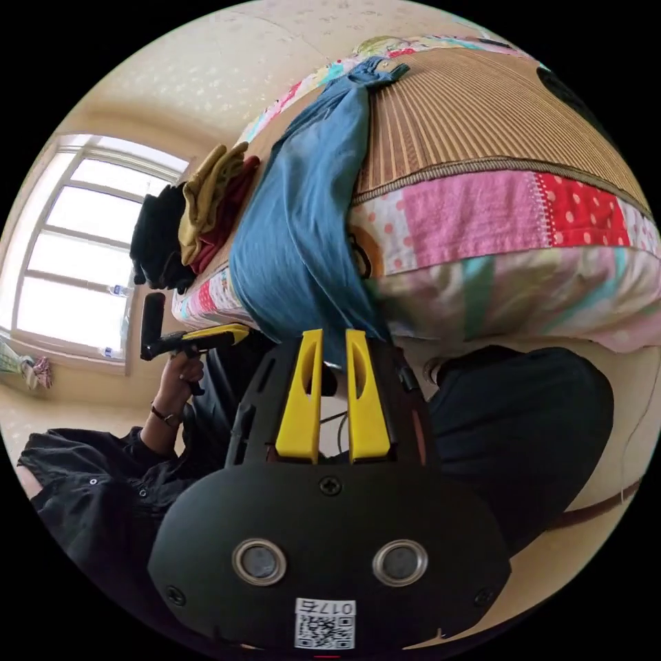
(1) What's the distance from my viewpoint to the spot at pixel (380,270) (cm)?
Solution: ~17.2 centimetres.
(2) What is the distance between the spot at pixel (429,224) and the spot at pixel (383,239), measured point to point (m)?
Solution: ~0.042 metres.
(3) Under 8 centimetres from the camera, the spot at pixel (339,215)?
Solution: No.
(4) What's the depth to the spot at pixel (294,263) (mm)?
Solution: ~209 millimetres.
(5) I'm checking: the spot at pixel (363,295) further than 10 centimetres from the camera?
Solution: Yes.
